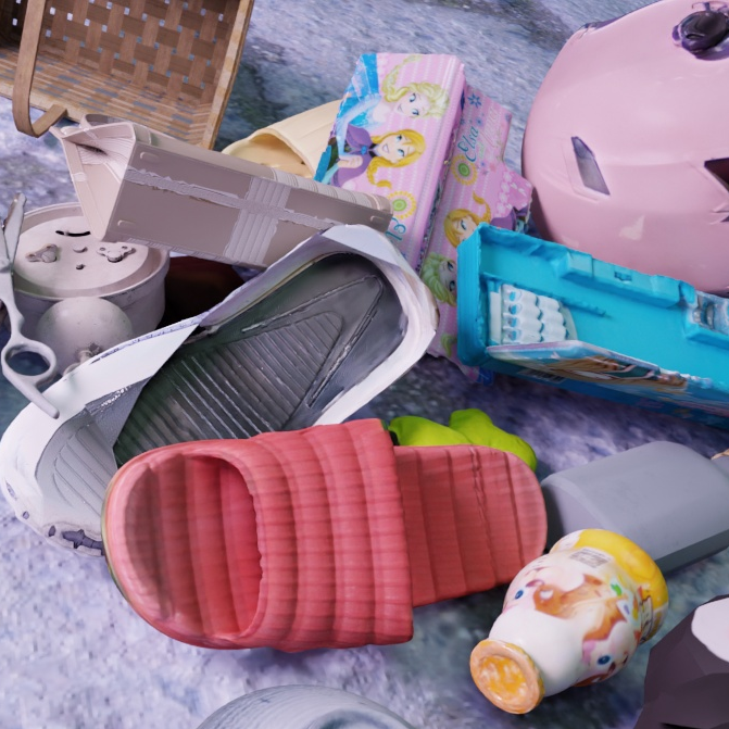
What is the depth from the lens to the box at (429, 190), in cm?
67.7
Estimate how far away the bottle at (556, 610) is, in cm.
47.4
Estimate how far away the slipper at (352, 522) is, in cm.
46.2
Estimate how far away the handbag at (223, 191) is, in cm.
61.5
